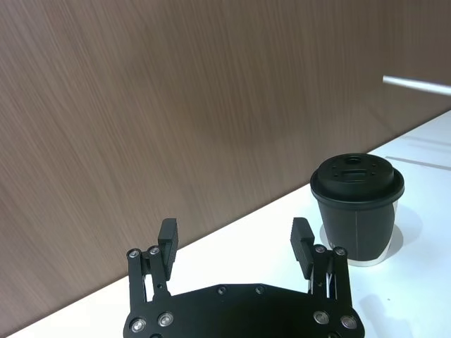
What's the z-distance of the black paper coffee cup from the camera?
About 0.262 m.
